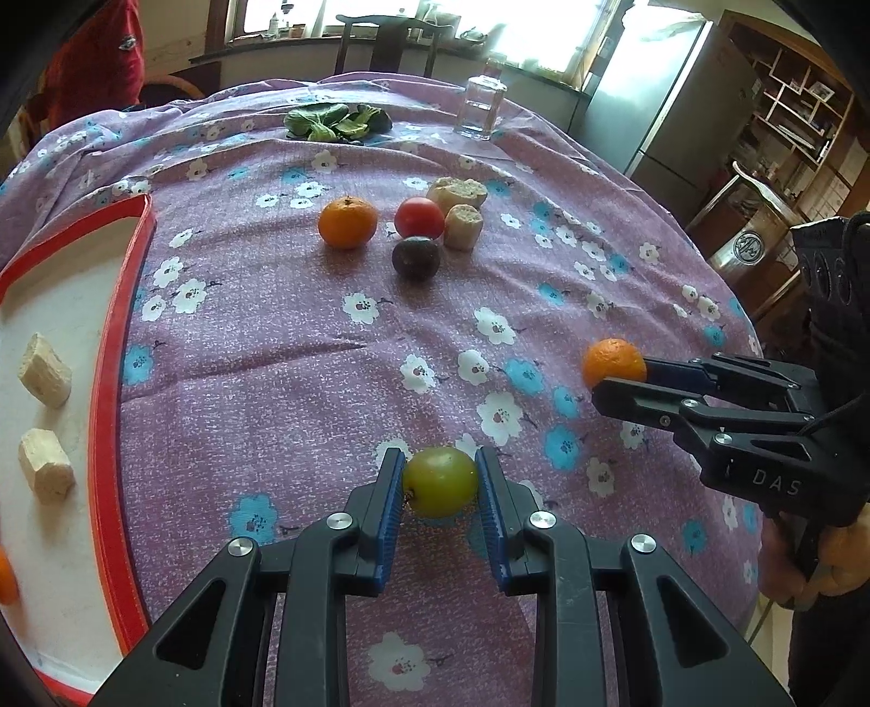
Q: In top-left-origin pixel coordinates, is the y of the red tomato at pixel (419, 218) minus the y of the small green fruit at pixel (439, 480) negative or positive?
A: Negative
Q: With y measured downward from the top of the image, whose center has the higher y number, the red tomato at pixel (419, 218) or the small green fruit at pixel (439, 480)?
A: The small green fruit
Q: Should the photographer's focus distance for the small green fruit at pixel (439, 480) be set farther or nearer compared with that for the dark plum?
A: Nearer
